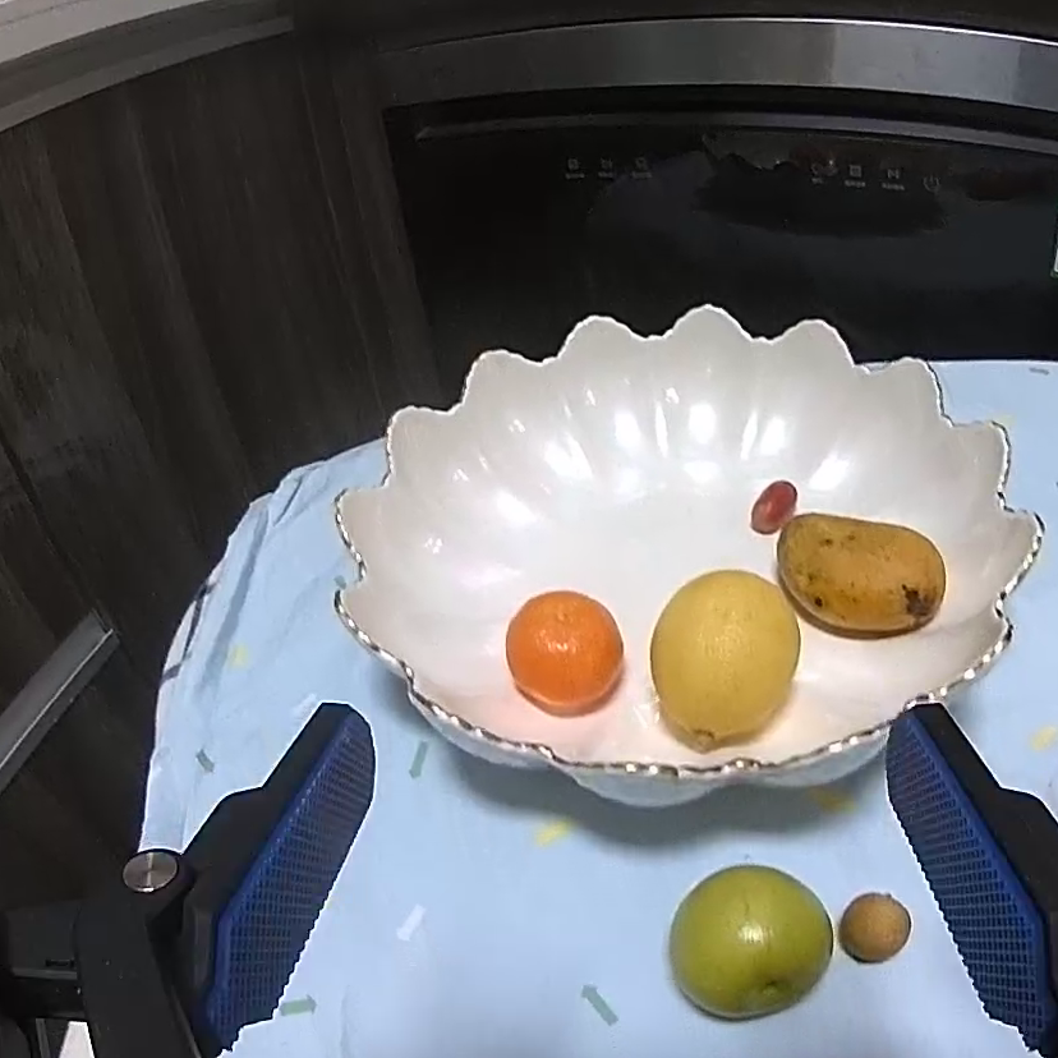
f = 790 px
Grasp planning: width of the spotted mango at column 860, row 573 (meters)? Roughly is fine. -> approx. 0.05 meters
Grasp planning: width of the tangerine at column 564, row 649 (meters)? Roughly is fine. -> approx. 0.04 meters
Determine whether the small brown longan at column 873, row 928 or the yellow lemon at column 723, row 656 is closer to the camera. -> the small brown longan
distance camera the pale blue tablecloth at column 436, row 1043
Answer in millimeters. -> approx. 200 millimeters
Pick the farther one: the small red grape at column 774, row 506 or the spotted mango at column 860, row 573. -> the small red grape
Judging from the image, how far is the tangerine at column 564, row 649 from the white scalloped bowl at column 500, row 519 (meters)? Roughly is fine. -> approx. 0.11 meters
